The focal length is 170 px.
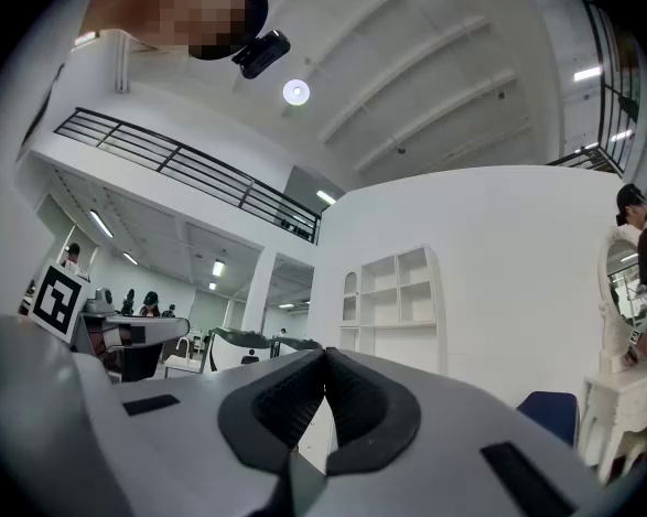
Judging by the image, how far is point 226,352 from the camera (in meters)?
1.154

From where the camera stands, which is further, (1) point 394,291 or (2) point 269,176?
(2) point 269,176

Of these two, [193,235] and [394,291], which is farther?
[193,235]

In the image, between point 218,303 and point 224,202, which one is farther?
point 218,303

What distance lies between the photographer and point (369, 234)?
2.150 metres

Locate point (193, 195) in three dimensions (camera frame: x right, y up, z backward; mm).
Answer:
(-1882, 927, -1996)

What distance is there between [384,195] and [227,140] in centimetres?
339.0

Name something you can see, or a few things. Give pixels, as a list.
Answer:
- shelves (397,293)

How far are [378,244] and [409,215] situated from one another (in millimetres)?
492

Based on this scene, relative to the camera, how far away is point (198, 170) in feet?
7.501

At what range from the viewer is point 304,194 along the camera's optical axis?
469.8cm

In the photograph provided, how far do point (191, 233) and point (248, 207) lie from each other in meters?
1.310

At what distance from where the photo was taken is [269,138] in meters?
3.391

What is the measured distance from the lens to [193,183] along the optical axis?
2.224 metres

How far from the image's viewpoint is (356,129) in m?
4.025

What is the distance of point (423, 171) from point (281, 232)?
488.0cm

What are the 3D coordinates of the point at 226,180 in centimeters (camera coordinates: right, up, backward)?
(-172.6, 140.7, -259.8)

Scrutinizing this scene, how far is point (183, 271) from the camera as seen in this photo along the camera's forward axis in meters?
4.350
